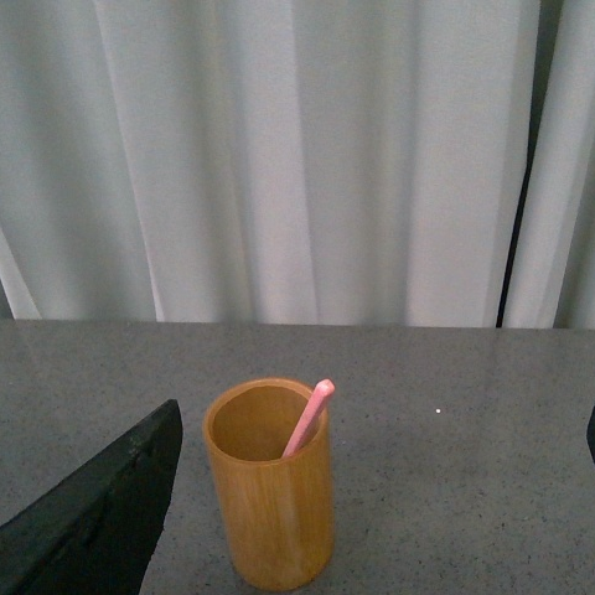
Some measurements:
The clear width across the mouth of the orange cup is 6.9 cm.
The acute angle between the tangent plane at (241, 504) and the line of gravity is 2°.
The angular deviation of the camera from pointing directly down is 61°.
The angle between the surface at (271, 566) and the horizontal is 87°.
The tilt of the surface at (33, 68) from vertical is 3°.
